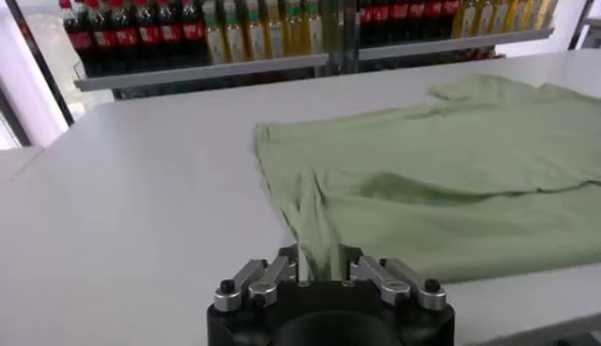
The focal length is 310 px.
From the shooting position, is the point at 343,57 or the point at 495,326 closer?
the point at 495,326

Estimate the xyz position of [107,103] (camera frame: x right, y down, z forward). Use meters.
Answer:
(-0.389, -0.149, 0.620)

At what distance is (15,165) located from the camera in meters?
0.434

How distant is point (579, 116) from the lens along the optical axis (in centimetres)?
45.6

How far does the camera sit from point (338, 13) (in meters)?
1.052

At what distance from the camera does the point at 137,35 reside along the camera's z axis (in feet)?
3.401

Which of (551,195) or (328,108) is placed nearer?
(551,195)

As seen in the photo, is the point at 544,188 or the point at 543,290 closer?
the point at 543,290

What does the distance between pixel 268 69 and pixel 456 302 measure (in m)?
1.076

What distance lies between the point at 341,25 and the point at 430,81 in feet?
1.835

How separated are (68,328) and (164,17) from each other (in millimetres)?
1065

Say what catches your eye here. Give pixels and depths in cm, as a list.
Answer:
- shirt (451, 160): 38.0 cm

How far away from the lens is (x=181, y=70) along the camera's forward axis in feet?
3.585

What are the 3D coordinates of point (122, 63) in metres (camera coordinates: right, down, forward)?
(-0.624, -0.400, 1.076)

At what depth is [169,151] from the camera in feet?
1.458

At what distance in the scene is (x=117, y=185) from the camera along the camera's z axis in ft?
1.246

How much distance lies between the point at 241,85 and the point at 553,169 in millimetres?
1233

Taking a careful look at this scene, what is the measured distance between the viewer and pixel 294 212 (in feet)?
0.990
